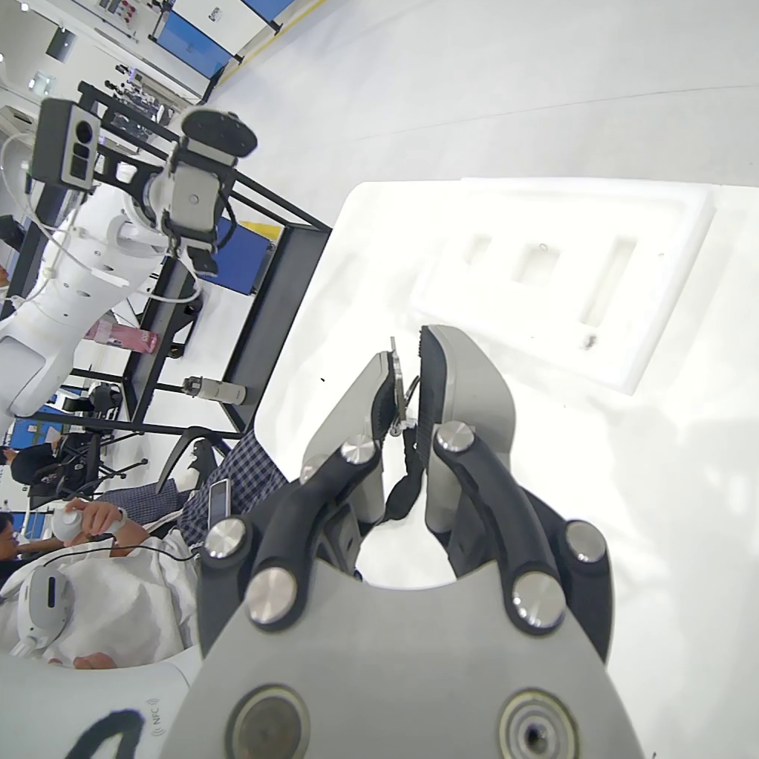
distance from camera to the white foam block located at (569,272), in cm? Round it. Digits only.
39
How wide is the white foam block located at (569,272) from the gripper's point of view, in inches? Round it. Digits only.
8
